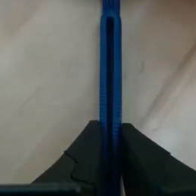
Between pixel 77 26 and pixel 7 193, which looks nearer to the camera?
pixel 7 193

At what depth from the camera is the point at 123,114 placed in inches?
4.62

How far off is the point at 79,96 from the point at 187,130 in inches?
2.06

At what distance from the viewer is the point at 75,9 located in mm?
126

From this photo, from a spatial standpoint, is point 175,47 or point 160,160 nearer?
point 160,160

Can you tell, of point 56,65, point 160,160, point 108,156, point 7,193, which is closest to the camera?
point 7,193

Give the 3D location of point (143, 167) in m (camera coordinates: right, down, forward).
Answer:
(0.012, 0.019, 0.070)

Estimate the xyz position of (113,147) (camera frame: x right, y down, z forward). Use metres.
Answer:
(0.006, 0.020, 0.100)

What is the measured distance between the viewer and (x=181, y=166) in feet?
0.227

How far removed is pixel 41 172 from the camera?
0.369 feet

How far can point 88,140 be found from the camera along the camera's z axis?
86 mm

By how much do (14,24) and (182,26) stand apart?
0.086m

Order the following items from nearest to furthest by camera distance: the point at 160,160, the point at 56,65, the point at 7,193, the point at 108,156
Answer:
the point at 7,193, the point at 160,160, the point at 108,156, the point at 56,65

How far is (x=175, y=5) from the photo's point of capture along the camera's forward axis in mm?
128

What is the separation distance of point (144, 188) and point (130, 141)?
0.066ft

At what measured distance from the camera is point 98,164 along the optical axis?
7.1cm

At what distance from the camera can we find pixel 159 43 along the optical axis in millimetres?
124

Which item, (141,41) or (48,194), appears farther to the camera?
(141,41)

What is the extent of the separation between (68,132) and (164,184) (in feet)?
0.208

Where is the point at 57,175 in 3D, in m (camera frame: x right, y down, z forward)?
(-0.010, 0.020, 0.063)

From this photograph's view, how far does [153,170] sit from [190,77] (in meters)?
0.068

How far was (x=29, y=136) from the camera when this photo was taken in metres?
0.115

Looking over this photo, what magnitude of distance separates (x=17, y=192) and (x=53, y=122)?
8.2 cm
